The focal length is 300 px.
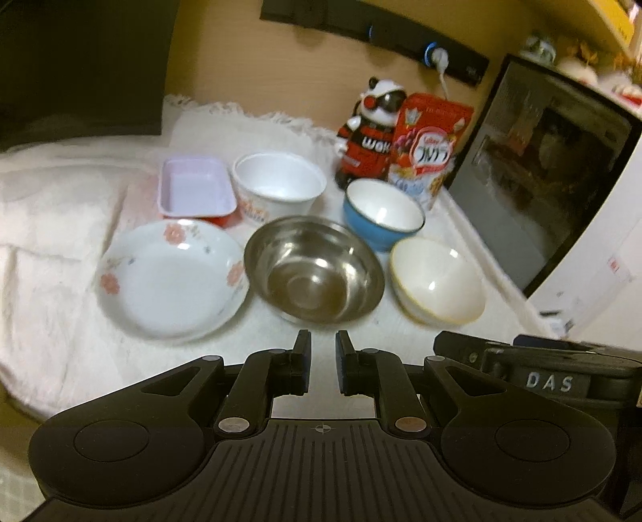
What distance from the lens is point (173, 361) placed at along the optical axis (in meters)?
0.282

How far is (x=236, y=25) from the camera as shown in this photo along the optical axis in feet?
1.413

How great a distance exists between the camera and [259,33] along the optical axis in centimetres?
45.1

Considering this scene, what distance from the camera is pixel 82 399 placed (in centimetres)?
21.4

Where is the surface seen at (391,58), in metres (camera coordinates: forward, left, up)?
(0.518, -0.153, 0.440)

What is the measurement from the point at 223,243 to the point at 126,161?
27.4 cm

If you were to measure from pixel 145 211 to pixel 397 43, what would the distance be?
56.8 cm

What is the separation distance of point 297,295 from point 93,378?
10.99 inches

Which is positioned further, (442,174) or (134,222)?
(442,174)

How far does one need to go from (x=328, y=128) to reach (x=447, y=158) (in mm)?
276

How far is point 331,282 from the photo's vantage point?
42.1 centimetres

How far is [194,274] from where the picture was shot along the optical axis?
0.363 metres

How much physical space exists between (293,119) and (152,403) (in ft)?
2.082

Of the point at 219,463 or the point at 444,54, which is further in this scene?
the point at 444,54

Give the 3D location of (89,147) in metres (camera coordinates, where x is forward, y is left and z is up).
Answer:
(0.406, 0.434, 0.218)

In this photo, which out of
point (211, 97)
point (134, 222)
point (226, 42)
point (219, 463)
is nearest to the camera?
point (219, 463)

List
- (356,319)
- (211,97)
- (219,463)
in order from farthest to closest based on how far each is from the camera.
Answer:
(211,97) > (356,319) > (219,463)

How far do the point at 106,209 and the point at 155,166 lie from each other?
140 millimetres

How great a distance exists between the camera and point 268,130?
1.869ft

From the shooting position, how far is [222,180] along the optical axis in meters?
0.505

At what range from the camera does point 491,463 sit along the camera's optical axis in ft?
0.138

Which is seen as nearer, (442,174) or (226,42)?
(226,42)

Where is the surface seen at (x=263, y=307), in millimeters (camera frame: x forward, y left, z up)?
(363, 71, -54)
